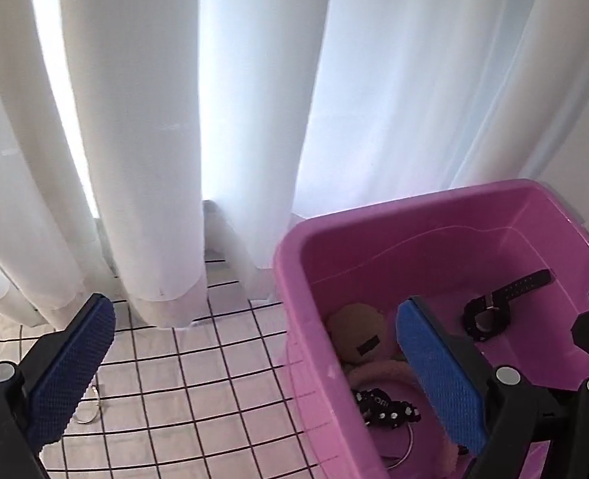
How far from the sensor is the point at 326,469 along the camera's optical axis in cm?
28.5

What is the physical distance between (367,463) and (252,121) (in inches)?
9.23

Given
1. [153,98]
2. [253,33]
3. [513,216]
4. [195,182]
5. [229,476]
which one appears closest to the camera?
[153,98]

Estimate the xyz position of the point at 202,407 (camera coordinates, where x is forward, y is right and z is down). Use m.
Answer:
(0.334, -0.089, 0.173)

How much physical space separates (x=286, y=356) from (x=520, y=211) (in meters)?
0.317

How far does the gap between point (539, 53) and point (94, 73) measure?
0.352 meters

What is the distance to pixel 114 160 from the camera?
19.6cm

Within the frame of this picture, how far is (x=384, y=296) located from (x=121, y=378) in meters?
0.288

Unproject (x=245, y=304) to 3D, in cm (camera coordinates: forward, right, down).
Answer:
(42.0, -5.7, 7.7)

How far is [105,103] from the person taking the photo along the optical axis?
166mm

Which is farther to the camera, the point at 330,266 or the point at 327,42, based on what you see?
the point at 330,266

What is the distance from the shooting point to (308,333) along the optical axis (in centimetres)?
20.8

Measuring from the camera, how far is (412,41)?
0.841 feet

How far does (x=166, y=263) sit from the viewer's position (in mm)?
288

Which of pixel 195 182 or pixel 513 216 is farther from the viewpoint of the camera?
pixel 513 216

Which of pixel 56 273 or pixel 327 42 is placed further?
pixel 56 273

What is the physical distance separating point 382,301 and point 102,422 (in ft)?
1.041

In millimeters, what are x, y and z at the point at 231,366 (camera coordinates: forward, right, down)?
(369, -65, 137)

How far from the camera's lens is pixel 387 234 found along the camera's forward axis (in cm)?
29.6

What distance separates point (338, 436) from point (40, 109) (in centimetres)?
26.3

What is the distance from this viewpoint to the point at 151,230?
0.826ft

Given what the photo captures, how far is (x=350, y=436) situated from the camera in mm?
171

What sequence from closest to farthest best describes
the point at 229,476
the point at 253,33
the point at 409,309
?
the point at 409,309
the point at 253,33
the point at 229,476
